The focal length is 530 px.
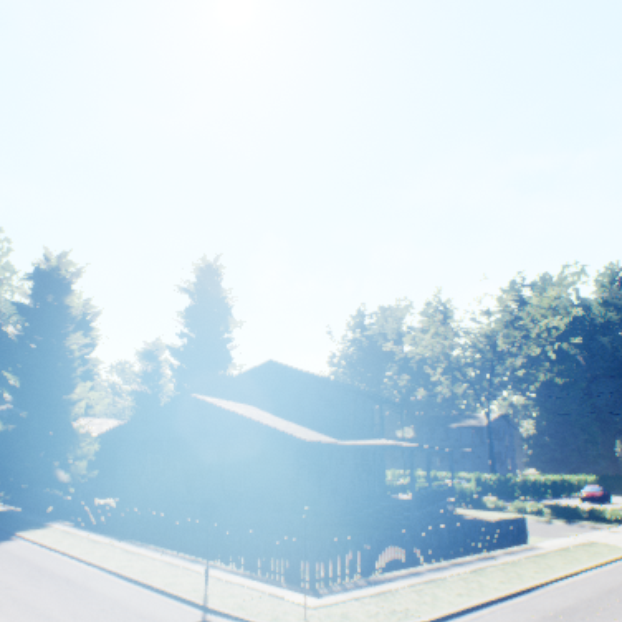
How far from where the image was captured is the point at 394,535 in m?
18.2

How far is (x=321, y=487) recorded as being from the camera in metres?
29.7

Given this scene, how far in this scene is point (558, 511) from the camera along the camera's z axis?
132 feet

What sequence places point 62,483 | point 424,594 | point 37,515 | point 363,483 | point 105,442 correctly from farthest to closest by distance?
point 105,442 → point 363,483 → point 62,483 → point 37,515 → point 424,594

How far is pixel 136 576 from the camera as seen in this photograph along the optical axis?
1454 centimetres

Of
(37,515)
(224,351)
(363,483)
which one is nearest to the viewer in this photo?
(37,515)

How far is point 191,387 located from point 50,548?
39.3 meters

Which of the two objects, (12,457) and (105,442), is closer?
(12,457)

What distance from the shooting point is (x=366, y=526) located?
96.5 feet

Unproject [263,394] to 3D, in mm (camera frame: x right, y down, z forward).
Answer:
(-3583, 6121, 37277)

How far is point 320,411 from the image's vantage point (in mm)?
35573

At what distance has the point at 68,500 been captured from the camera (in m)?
25.0

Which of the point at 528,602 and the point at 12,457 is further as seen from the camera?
the point at 12,457

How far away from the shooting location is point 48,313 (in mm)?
29512

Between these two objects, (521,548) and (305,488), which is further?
(305,488)

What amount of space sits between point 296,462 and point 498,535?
9277 mm

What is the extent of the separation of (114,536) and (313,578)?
10.4 m

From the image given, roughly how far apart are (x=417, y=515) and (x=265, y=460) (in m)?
8.26

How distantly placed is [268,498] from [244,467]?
195cm

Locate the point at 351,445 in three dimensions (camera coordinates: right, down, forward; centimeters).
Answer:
(195, 747, 2922)

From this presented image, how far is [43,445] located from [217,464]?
36.7 feet

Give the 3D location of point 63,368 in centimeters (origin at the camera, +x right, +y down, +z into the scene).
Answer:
(-1432, 343, 2848)

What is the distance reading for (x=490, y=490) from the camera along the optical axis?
60.2 meters
